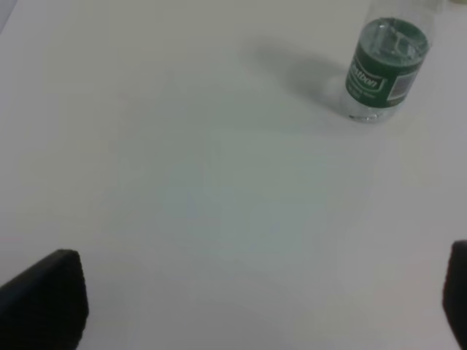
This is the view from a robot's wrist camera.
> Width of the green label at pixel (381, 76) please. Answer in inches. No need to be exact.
2 inches
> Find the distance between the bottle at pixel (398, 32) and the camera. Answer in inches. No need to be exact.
13 inches
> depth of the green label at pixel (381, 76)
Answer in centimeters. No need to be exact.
37 centimeters
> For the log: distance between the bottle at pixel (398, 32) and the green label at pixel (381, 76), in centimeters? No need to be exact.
4 centimeters
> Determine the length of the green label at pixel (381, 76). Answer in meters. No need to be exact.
0.08 meters
